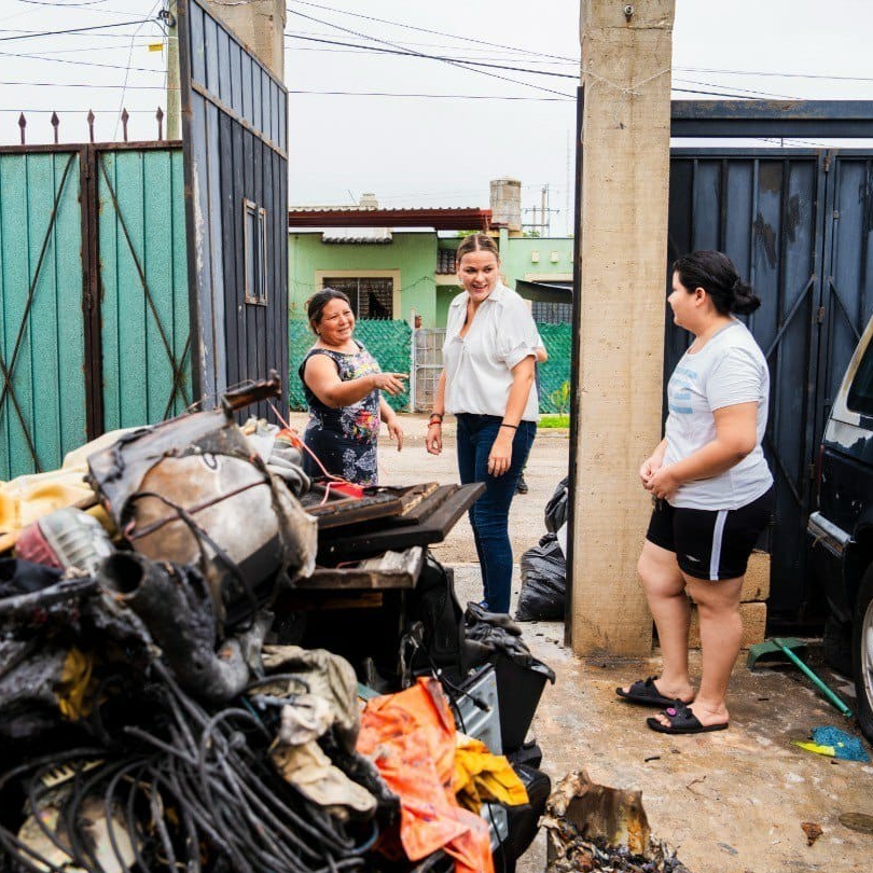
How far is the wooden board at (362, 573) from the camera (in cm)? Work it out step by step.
Edge pixels: (295, 586), (423, 565)
True size ≈ 29.3 cm
Size in pixels = √((423 − 295)² + (586 − 565)²) = 130 px
Focal length ≈ 990 px
Distance from the camera = focal length × true size ÷ size in pixels = 990 × 29.3 ÷ 130 = 223.1 cm
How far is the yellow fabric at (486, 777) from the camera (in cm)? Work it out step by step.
Edge pixels: (480, 740), (480, 814)
True size ≈ 17.4 cm
Size in pixels = 814 − 740 = 74 px
Distance from the camera = focal length × true size ÷ size in pixels = 990 × 17.4 ÷ 74 = 232.8 cm
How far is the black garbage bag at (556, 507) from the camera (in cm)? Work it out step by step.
Edge pixels: (560, 481), (555, 532)
True size ≈ 30.4 cm
Size in pixels = √((560 − 555)² + (532 − 481)²) = 51 px
Distance from the camera = focal length × true size ÷ size in pixels = 990 × 30.4 ÷ 51 = 590.1 cm
